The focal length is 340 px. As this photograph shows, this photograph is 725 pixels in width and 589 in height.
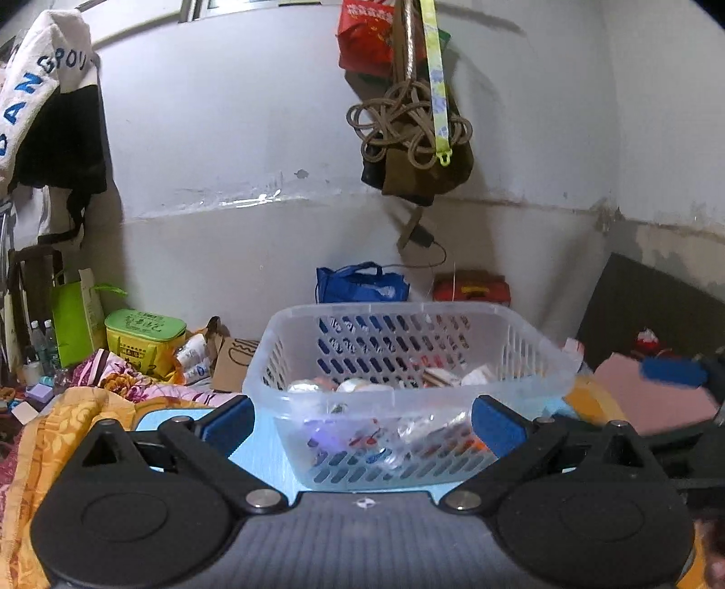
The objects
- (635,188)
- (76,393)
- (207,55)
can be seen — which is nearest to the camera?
(76,393)

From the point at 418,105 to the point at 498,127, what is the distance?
0.423 metres

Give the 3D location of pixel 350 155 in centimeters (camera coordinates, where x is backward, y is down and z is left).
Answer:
(-90.5, -48.7, 3.5)

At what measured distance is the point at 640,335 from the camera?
2.723 feet

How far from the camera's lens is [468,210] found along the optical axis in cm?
99.6

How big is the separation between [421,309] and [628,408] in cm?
70.4

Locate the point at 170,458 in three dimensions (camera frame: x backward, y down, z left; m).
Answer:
(-0.081, 0.040, 0.056)

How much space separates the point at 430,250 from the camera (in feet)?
3.375

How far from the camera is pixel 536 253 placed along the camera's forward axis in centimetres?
107.0

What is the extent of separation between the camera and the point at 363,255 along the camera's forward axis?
1023 mm

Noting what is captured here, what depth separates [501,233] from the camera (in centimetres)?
103.3

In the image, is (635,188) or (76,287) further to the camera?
(635,188)

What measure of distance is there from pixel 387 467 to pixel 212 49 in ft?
3.843

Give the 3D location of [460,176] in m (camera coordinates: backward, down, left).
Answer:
(-0.755, -0.359, -0.242)

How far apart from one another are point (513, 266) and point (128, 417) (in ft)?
4.113

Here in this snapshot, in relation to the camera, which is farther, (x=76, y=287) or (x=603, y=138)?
(x=603, y=138)

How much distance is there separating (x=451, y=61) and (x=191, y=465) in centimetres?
116.7

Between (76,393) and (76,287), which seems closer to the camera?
(76,393)

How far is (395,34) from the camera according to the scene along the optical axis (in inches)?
24.08

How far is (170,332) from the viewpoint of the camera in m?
0.938

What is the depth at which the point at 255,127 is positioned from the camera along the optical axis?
83.9 cm

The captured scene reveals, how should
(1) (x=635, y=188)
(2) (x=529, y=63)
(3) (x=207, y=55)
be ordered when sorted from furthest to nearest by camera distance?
1. (1) (x=635, y=188)
2. (2) (x=529, y=63)
3. (3) (x=207, y=55)

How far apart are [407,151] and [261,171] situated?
0.452 m
